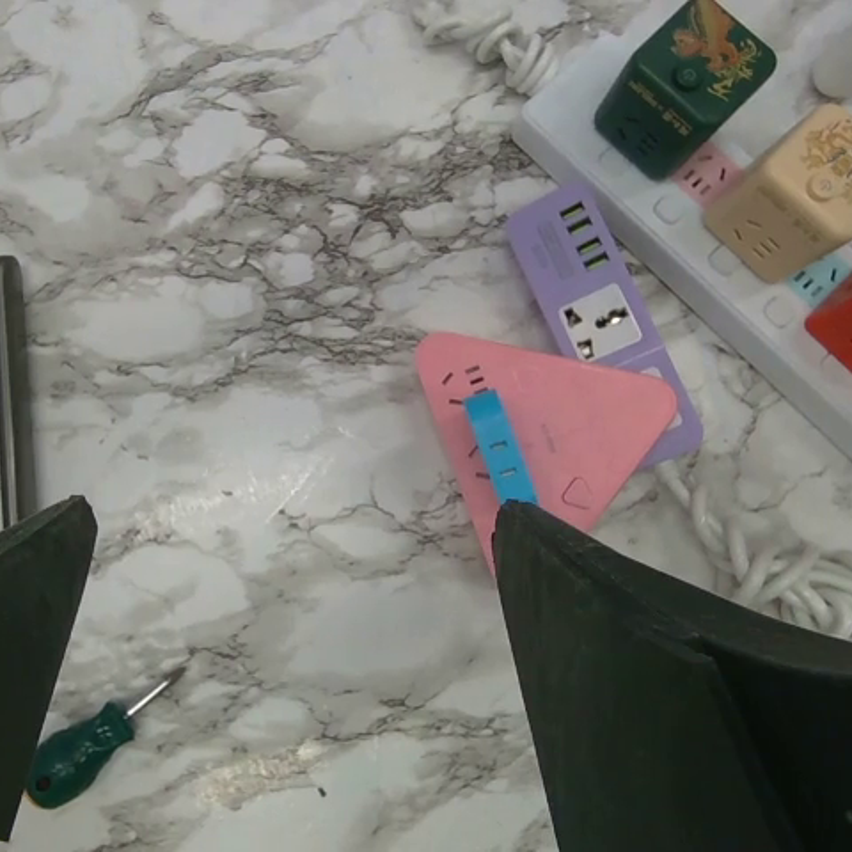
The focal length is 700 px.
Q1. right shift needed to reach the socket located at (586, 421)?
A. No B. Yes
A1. B

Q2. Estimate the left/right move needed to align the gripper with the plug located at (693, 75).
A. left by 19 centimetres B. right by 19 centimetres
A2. B

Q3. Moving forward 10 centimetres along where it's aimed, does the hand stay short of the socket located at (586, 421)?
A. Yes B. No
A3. A

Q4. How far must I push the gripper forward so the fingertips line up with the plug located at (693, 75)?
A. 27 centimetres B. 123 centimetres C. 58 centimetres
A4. A

